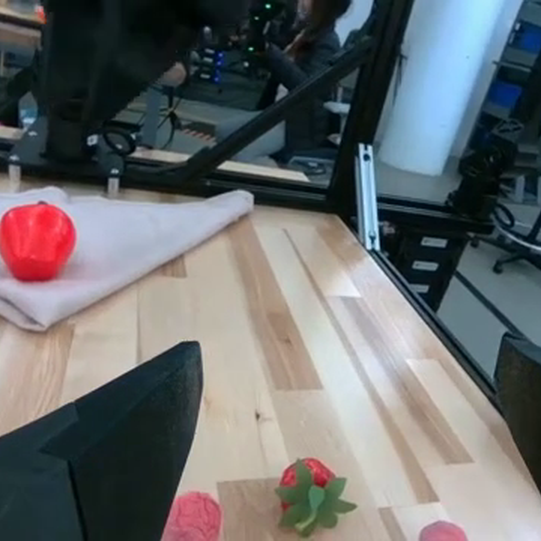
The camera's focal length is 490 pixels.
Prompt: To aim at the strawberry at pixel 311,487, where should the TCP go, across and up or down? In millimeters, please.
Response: 5 millimeters left / 132 millimeters down

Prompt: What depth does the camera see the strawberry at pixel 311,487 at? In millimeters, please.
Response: 249 millimeters

